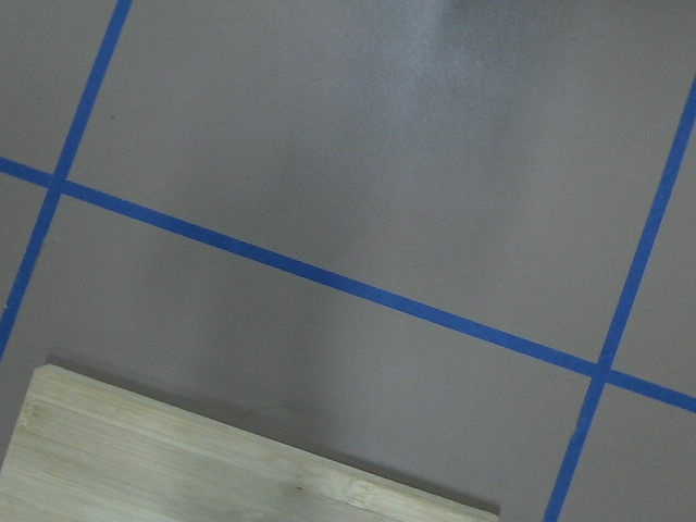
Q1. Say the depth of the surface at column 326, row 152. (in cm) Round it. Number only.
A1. 35

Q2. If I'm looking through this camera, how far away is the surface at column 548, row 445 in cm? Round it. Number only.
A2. 35

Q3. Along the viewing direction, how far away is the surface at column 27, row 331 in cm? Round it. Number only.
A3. 35

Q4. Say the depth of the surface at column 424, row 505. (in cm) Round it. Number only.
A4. 33

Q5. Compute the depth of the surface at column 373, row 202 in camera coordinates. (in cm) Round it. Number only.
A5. 35

